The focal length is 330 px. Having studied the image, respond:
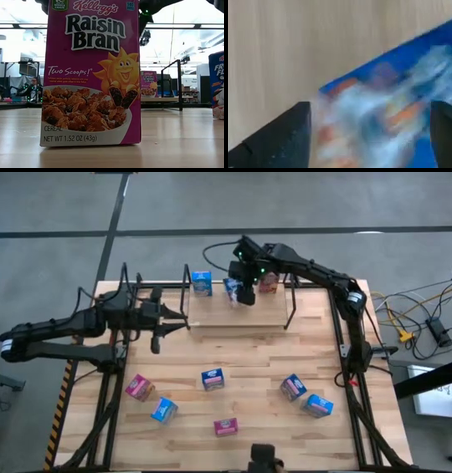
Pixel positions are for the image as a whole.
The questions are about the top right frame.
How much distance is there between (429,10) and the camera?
0.262 meters

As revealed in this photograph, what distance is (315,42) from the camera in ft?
0.824

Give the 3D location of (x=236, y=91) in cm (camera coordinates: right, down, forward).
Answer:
(-7.6, 0.5, 24.3)

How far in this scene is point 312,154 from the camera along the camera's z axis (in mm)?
244

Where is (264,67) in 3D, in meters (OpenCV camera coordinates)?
(-0.056, -0.012, 0.246)

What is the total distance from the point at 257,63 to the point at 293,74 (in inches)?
1.11

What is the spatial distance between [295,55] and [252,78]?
36 millimetres

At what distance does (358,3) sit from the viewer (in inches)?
10.10

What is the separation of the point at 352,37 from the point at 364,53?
0.052 ft

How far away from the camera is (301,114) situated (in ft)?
0.308

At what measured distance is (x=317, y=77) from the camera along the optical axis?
249 millimetres

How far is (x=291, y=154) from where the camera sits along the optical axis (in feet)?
0.262

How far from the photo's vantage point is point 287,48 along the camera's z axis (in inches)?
9.80

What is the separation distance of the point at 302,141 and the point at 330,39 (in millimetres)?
170

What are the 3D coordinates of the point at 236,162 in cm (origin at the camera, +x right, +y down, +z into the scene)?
(-2.1, 1.6, 6.7)

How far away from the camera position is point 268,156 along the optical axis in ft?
0.226

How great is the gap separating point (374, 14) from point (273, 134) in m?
0.194

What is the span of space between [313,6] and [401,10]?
0.070 meters
